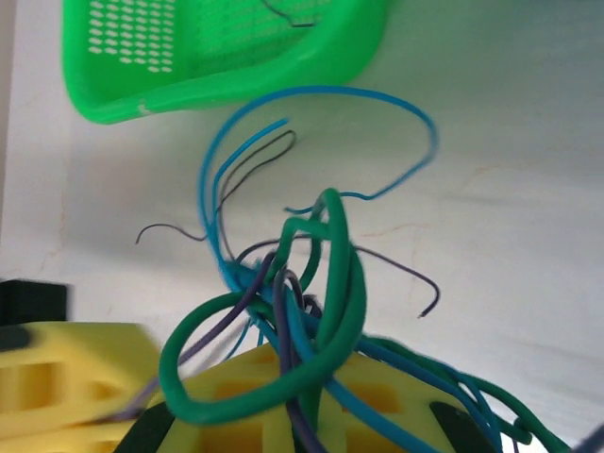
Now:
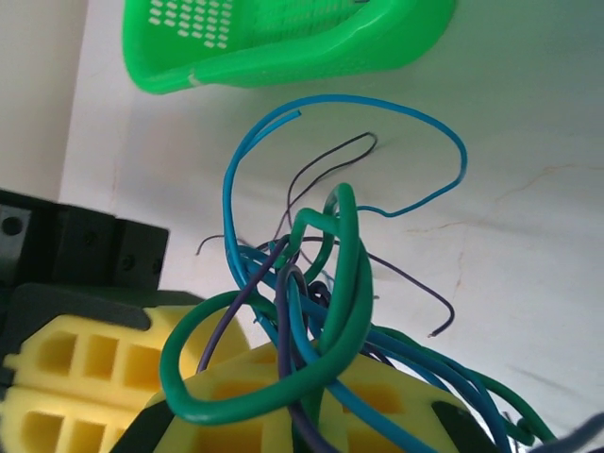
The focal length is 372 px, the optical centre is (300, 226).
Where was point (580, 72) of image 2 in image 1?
[496, 83]
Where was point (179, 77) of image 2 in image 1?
[128, 108]
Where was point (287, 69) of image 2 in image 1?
[236, 96]
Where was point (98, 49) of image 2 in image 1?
[32, 76]
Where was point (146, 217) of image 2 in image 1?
[103, 246]
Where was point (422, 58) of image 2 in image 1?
[360, 75]
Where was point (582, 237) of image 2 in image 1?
[513, 227]
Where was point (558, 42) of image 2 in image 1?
[475, 58]
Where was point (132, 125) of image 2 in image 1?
[78, 152]
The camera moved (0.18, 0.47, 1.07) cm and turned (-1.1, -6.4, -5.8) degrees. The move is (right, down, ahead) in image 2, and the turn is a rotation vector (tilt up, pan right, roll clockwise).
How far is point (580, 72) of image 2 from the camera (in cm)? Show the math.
Match in image 1: (496, 83)
Lens distortion: small
Without the rotation = (496, 83) rotated by (1.1, 6.4, 5.8) degrees = (570, 89)
Shift in y = 89 - 72 = 17 px
Pixels from centre = 89 - 226 = -137 px
Depth = (focal length · move down - pixels from centre · move ahead) / shift = (372 · 0.47 - (-137) · 1.07) / 17 = (174.84 - (-146.59)) / 17 = 321.43 / 17 = 18.9 cm
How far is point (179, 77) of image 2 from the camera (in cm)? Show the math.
Match in image 1: (128, 108)
Lens distortion: small
Without the rotation = (128, 108) rotated by (1.1, 6.4, 5.8) degrees = (188, 91)
Shift in y = 91 - 77 = 14 px
Pixels from centre = 91 - 226 = -135 px
Depth = (focal length · move down - pixels from centre · move ahead) / shift = (372 · 0.47 - (-135) · 1.07) / 14 = (174.84 - (-144.45)) / 14 = 319.29 / 14 = 22.8 cm
